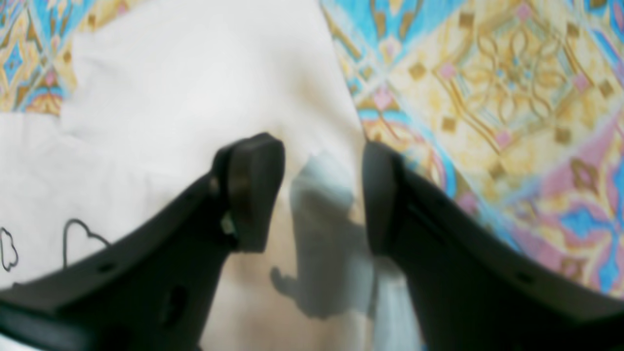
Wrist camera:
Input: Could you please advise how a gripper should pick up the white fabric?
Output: Please pinch a raised fold or a loose edge gently, then lift slowly so that the fabric doesn't slip or snag.
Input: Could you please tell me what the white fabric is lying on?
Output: The white fabric is lying on a colourful patterned surface.
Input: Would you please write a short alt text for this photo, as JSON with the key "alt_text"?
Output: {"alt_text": "Two dark, blurry gripper fingers above rumpled white fabric on a colourful patterned surface."}
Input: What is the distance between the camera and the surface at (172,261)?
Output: I'd estimate 6.4 cm.
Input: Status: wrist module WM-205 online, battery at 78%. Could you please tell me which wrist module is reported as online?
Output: The wrist module reported as online is WM-205.
